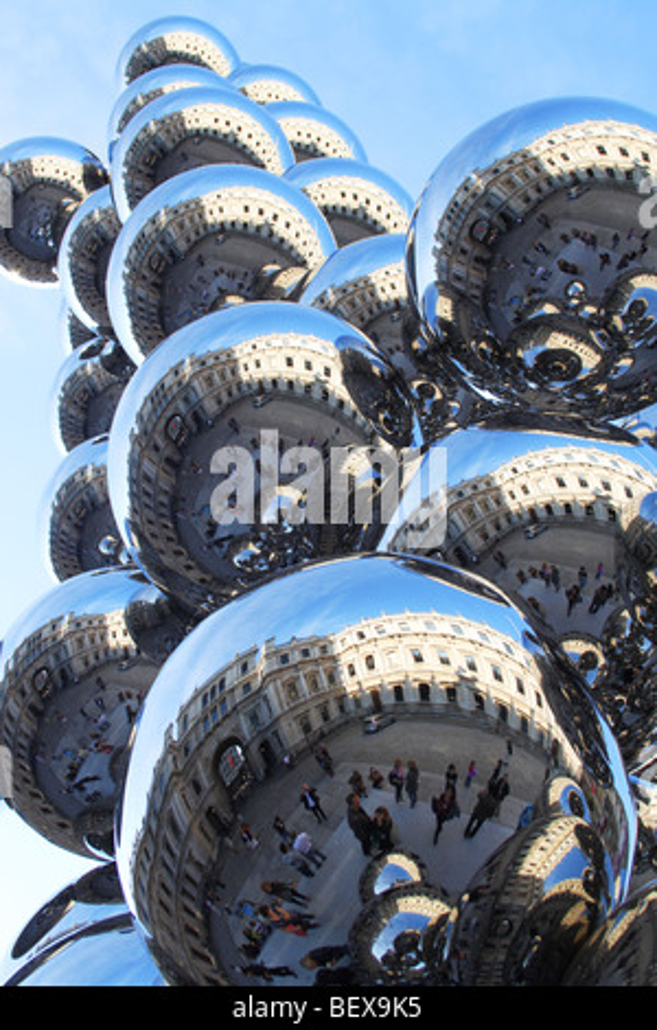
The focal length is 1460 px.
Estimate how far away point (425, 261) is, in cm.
380.9
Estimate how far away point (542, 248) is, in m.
3.557
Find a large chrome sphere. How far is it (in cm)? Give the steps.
Pixel: (333, 739)
Opposite edges: (128, 796), (623, 770)
Apparent span = √((623 − 128)² + (796 − 770)²) = 496 px
True span ≈ 99.0 cm
Distance from the camera = focal length × true span / apparent span = 1460 × 99.0 / 496 = 291.4 cm
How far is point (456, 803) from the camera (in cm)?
282.2
